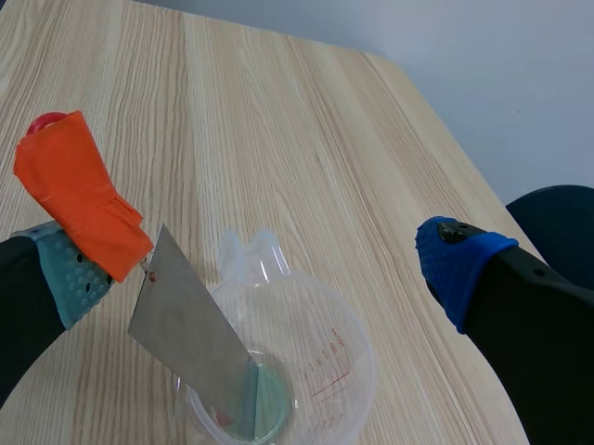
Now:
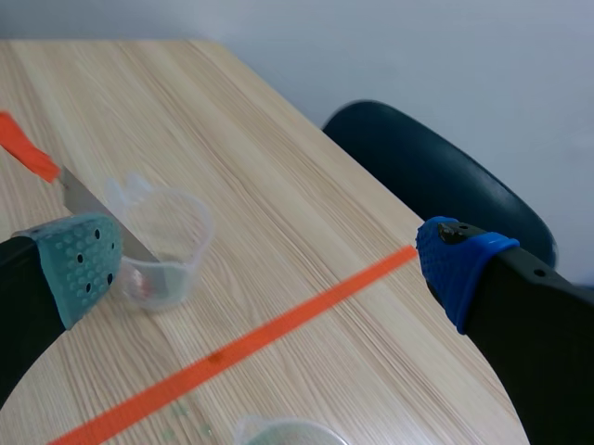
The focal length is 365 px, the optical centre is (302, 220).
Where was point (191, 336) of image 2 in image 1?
out of view
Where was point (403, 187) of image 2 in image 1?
out of view
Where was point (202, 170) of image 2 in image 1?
[346, 224]
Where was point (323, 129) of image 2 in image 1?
[506, 204]
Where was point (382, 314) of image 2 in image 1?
out of view
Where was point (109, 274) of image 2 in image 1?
on the gripper
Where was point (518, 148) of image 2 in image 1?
out of view
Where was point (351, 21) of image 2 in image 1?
[579, 75]
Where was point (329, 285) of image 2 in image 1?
out of view
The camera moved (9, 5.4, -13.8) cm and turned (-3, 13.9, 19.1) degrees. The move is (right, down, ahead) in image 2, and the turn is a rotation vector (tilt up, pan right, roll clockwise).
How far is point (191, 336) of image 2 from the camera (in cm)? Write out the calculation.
In image 1: out of view, so can't triangulate
Depth ≈ 33.2 cm
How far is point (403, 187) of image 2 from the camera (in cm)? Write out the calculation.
In image 1: out of view, so can't triangulate
Depth ≈ 59.4 cm
